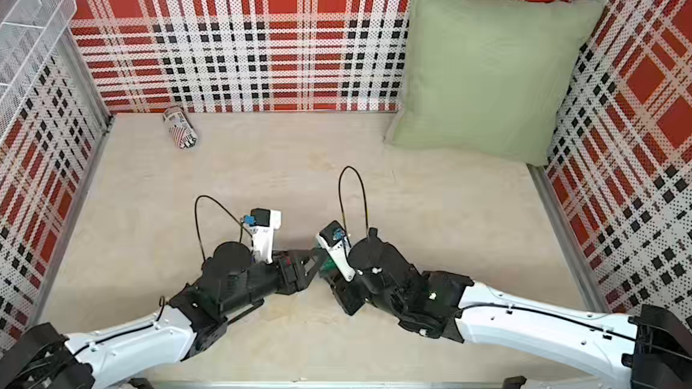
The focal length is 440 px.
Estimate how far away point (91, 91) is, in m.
1.17
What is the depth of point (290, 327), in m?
0.88
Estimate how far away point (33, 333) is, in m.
0.46
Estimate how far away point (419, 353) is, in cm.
85.0
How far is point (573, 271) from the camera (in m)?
0.96
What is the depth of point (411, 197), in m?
1.07
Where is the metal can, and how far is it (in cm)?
(177, 121), 118.5 cm
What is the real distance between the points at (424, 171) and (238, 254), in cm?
63.8
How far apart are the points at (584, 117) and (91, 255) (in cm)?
116.1
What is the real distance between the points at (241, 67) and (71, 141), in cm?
47.9
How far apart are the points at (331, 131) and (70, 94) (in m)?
0.69
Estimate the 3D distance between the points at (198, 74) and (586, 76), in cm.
94.7
